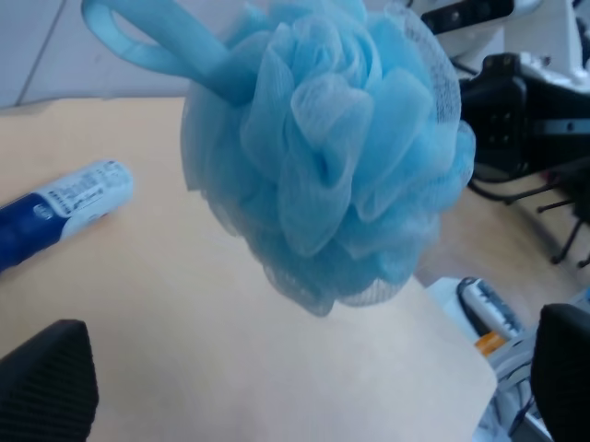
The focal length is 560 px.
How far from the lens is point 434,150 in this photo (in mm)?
223

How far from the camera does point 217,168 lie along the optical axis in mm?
244

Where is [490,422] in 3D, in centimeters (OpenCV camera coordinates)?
(36.7, 38.0, 107.8)

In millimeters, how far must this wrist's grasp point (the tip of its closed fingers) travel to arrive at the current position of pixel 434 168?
127

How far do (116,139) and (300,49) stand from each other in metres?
0.49

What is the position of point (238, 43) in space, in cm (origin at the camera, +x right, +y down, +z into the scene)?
(-2.5, -7.6, 24.1)

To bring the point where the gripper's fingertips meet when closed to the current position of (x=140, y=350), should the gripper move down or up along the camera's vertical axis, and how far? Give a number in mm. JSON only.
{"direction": "down", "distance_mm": 83}

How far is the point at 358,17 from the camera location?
23.8 cm

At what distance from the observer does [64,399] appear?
0.10 meters

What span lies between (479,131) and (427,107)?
104mm

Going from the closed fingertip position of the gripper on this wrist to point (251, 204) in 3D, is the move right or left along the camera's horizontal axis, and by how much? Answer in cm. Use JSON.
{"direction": "left", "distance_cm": 2.3}

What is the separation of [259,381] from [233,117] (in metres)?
0.37

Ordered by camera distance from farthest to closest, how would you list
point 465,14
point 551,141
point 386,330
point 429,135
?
1. point 386,330
2. point 465,14
3. point 551,141
4. point 429,135

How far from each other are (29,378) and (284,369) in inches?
19.69

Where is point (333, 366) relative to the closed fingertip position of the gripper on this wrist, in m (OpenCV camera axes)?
(0.036, 0.132, 0.507)

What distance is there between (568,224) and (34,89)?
3.58 meters

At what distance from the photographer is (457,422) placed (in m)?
0.70

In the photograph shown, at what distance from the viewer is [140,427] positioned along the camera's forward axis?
441 millimetres

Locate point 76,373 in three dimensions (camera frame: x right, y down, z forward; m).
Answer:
(-0.043, 0.029, 0.111)

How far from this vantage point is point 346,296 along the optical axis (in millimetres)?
253

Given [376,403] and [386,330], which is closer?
[376,403]

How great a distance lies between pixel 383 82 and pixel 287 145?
46 millimetres

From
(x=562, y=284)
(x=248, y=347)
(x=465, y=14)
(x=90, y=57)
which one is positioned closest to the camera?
(x=465, y=14)

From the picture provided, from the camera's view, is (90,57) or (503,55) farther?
(90,57)

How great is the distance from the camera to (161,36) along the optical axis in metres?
0.22

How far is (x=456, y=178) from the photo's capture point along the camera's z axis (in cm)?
23.8

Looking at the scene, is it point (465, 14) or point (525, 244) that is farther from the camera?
point (525, 244)
